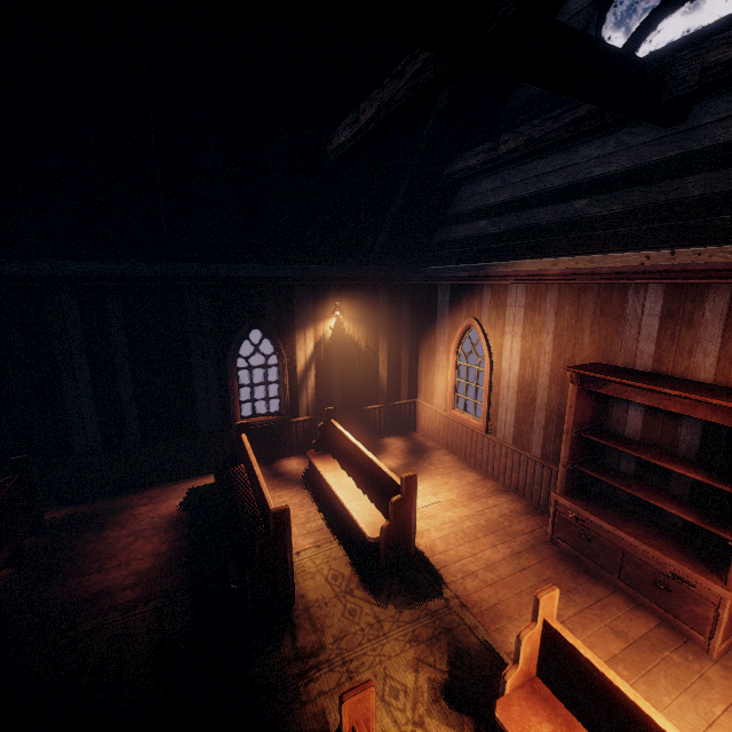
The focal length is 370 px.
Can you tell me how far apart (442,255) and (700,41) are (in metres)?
4.67

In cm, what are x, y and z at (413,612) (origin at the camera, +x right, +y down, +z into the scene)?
(55, 286, 424)

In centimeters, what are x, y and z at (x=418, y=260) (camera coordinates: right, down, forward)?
(124, -252, 873)

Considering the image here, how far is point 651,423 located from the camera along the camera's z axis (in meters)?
4.61

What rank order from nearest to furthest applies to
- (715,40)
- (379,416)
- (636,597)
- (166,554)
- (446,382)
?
(715,40)
(636,597)
(166,554)
(446,382)
(379,416)

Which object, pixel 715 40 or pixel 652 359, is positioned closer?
pixel 715 40

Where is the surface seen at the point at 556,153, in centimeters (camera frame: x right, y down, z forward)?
(283, -315, 543)

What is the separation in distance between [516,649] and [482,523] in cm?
299

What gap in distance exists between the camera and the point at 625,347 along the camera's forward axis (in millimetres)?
4801

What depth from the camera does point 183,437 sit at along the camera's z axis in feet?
23.4

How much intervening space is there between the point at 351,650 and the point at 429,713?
92 cm

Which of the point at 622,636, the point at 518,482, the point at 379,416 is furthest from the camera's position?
the point at 379,416

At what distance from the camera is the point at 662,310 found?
4379 millimetres

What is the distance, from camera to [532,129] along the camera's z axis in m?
5.11

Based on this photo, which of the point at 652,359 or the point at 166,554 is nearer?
the point at 652,359

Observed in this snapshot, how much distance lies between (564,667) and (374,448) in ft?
19.2

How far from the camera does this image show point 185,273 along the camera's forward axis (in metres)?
6.52

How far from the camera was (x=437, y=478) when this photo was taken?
7234 millimetres

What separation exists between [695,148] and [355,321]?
5901mm

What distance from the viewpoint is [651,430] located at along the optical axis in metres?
4.62

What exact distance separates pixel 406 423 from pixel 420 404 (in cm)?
63

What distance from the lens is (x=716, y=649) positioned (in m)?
3.73

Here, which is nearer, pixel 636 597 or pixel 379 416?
pixel 636 597
